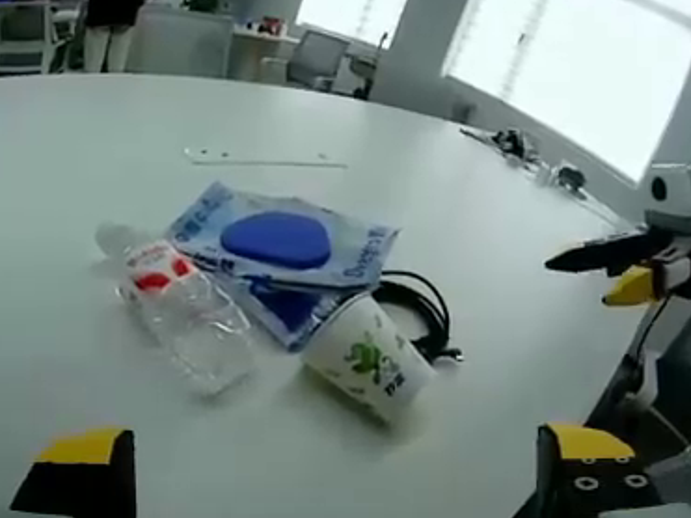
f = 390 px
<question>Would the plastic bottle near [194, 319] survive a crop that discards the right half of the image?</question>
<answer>Yes.</answer>
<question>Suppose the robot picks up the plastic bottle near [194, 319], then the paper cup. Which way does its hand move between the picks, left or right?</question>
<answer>Right.</answer>
